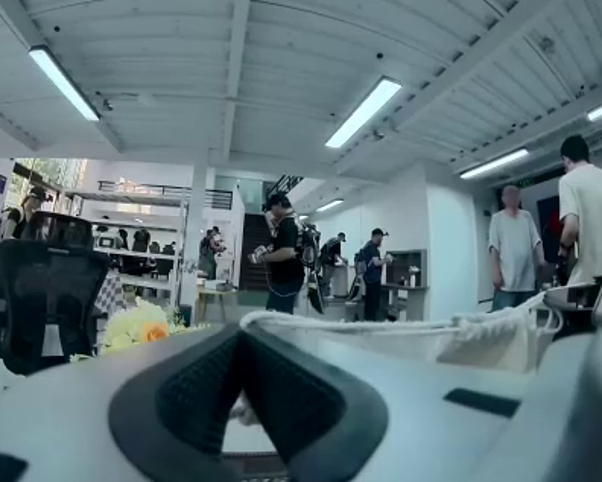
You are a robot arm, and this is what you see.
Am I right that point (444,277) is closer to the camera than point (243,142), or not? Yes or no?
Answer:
no
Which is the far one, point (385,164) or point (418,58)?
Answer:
point (385,164)
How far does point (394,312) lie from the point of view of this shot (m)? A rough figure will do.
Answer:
4.0
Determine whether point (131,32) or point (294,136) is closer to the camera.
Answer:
point (131,32)
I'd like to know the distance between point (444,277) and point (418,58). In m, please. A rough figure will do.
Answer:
3.3
